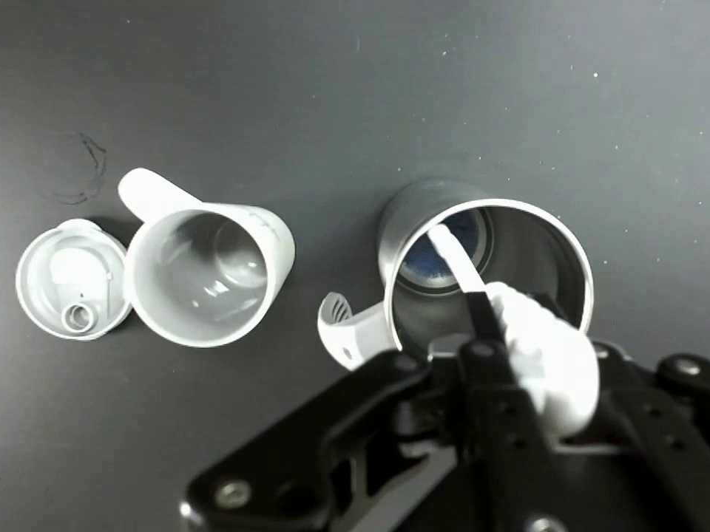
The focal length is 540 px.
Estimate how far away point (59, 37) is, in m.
0.403
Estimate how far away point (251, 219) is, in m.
0.329
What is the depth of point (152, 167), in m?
0.424
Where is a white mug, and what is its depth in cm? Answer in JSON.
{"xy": [211, 252], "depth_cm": 42.4}
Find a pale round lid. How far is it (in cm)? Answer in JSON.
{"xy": [69, 274], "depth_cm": 42.0}
